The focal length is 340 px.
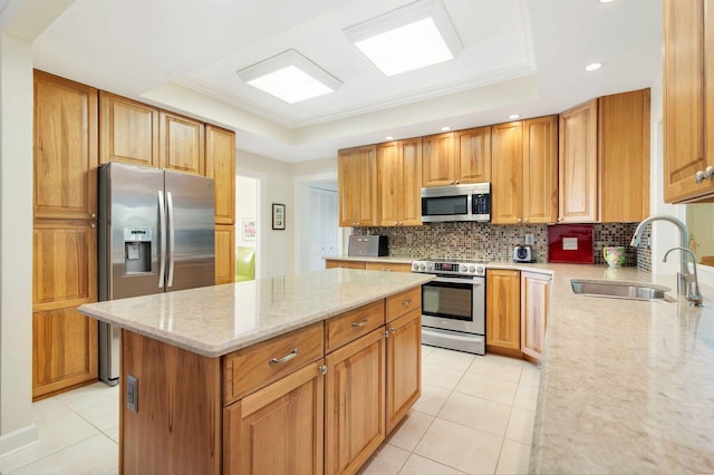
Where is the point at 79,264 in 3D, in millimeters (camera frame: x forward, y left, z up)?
(2605, 2142, -211)

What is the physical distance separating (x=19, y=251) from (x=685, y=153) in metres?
3.00

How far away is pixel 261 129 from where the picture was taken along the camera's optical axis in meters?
3.95

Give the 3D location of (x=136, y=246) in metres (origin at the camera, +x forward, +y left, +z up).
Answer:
(2.79, 1.82, -0.08)

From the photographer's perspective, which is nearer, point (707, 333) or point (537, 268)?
point (707, 333)

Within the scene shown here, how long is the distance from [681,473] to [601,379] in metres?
0.30

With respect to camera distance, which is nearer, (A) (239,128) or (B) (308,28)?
(B) (308,28)

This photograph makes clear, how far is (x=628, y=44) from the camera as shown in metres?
2.07

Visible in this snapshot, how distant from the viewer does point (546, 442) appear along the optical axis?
0.51 meters

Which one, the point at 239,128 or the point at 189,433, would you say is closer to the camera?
the point at 189,433

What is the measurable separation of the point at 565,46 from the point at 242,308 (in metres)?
2.42

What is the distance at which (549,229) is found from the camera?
358cm

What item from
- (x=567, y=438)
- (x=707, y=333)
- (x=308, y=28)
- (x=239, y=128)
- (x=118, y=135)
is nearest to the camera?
(x=567, y=438)

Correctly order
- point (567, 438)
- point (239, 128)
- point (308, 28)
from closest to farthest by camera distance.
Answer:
point (567, 438)
point (308, 28)
point (239, 128)

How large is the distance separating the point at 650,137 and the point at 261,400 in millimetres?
3379

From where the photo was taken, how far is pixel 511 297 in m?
3.24

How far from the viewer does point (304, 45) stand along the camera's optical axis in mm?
2531

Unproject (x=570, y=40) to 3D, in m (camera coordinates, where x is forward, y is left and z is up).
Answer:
(2.04, -1.29, 1.19)

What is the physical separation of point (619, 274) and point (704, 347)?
1.89 metres

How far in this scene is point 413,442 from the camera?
6.49 ft

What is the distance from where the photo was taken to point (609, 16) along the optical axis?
1.82 m

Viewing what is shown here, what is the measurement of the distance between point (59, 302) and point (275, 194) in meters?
3.01

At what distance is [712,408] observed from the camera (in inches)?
24.2
